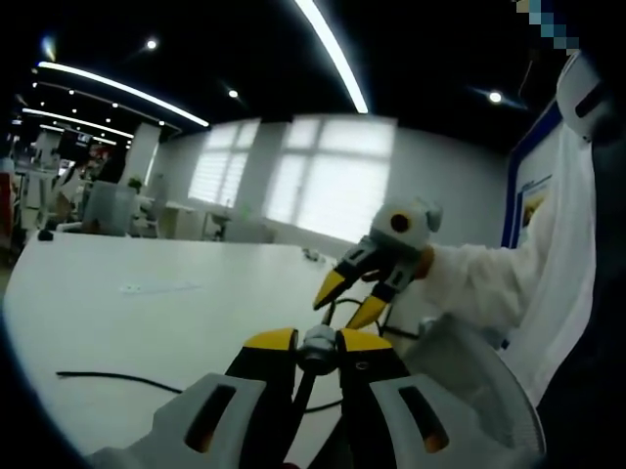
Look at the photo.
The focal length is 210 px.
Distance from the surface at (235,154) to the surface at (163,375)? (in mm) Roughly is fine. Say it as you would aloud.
three thousand five hundred eighty-eight millimetres

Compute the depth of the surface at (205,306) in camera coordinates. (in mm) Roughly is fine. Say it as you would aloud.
five hundred seven millimetres

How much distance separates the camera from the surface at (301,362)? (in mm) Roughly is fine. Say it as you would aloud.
eighty-seven millimetres

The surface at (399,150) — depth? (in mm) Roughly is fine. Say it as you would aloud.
two thousand two hundred fifty-four millimetres

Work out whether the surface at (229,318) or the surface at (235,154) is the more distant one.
the surface at (235,154)

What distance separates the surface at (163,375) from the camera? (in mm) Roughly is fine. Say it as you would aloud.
two hundred fifteen millimetres

